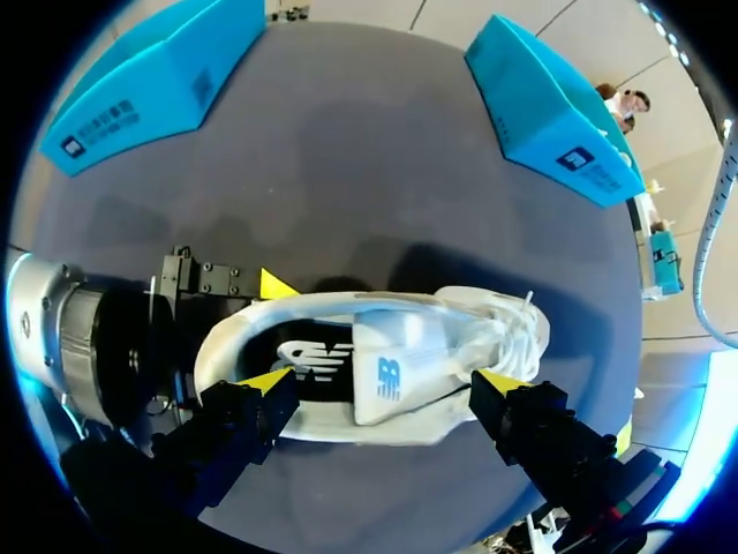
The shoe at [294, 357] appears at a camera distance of 15.4cm.
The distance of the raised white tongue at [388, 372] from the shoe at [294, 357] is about 7.2cm.
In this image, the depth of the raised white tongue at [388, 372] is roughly 12.2cm.
